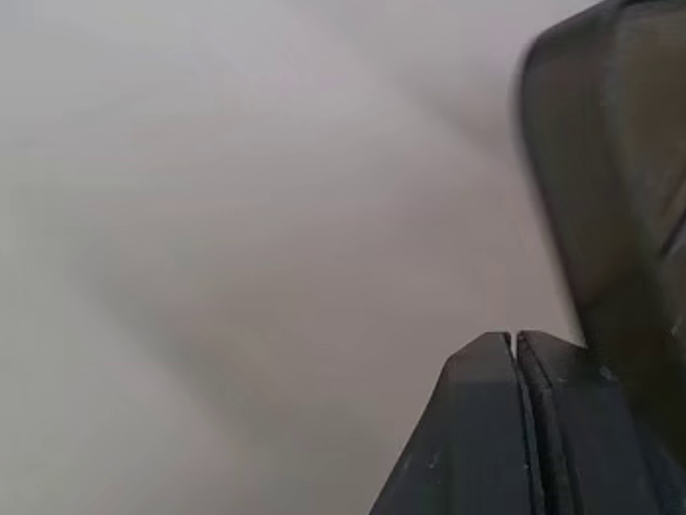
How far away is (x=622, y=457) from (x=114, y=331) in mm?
97

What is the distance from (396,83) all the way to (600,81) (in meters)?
0.12

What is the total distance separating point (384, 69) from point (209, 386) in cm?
11.0

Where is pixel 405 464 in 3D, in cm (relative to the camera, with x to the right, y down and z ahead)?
(0.6, 1.9, 7.0)

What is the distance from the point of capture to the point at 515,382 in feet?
0.25

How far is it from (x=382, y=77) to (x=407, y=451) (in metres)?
0.15

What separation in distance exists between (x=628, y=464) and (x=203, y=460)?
3.05 inches

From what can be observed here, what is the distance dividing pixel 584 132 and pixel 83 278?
0.10m

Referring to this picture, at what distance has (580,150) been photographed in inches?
3.39

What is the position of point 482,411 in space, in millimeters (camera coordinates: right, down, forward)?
(13, 14, 71)

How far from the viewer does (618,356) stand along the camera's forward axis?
3.41 inches

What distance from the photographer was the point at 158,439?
0.413 ft

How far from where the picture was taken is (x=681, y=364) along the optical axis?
0.09 m

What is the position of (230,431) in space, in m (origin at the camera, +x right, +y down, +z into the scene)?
(-0.018, 0.029, 0.129)

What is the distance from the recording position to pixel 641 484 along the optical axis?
0.06 meters

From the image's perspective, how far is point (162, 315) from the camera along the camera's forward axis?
143 millimetres

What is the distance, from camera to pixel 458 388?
7.5cm

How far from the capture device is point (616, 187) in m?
0.09
